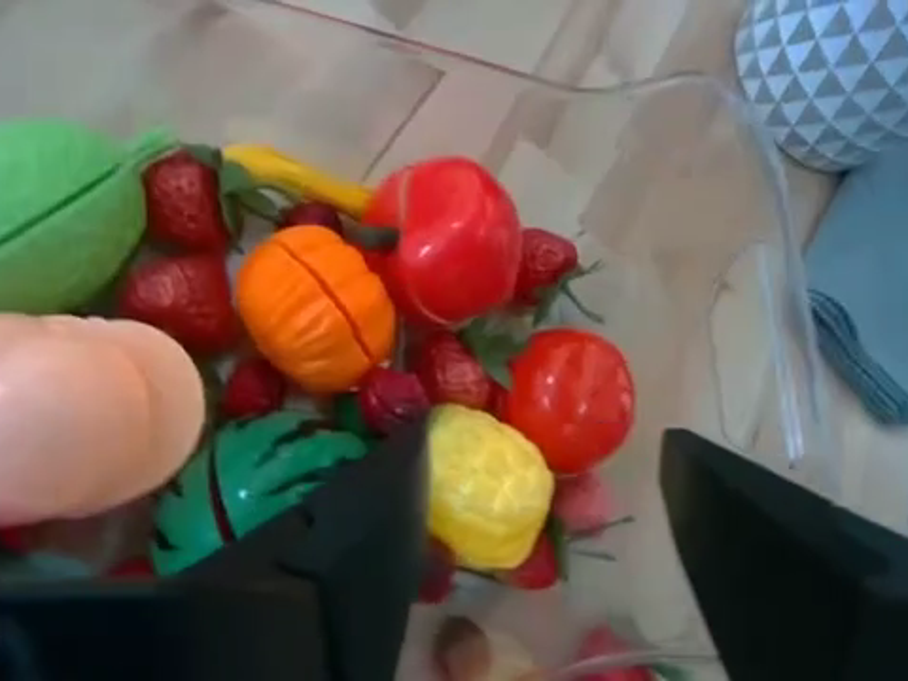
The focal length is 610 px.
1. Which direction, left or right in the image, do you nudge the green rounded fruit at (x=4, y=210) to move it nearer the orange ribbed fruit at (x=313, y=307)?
Right.
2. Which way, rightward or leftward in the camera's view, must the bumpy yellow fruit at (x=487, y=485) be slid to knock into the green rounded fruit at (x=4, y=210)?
Leftward.
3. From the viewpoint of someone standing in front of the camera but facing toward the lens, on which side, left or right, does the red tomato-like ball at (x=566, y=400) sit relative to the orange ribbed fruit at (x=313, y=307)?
Left.
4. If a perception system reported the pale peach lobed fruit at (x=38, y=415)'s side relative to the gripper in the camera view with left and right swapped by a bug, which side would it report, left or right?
Right.
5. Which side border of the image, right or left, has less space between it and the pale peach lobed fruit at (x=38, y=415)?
Left.
